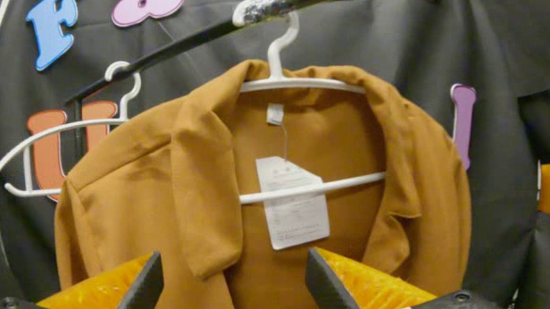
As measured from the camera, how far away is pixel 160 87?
1.981ft

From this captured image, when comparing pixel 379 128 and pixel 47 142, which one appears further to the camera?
pixel 47 142

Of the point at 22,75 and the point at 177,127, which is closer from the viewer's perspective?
the point at 177,127

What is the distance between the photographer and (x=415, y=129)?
0.694 ft

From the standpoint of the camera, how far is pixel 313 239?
0.208 m

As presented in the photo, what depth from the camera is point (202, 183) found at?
0.168 meters

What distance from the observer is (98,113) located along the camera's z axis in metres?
0.582

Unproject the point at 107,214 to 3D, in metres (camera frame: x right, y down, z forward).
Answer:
(-0.102, 0.045, 0.153)

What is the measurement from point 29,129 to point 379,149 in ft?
2.627

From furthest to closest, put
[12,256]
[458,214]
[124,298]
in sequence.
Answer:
[12,256] → [458,214] → [124,298]

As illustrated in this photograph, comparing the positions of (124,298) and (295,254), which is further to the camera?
(295,254)

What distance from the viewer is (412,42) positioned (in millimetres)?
647

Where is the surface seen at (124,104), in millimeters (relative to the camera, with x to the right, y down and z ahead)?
(-187, -69, 317)

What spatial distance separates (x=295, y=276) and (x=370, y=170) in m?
0.111

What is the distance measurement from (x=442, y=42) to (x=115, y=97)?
0.900 metres

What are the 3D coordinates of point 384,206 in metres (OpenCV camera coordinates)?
(0.086, 0.047, 0.209)

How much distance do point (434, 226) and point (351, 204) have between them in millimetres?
75

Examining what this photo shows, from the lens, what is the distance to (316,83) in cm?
21.2

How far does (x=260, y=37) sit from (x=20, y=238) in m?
0.924

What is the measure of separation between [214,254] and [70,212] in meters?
0.102

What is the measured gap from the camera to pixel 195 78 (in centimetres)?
61.2

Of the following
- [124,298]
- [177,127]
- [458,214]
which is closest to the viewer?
[124,298]

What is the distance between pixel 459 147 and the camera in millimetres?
657
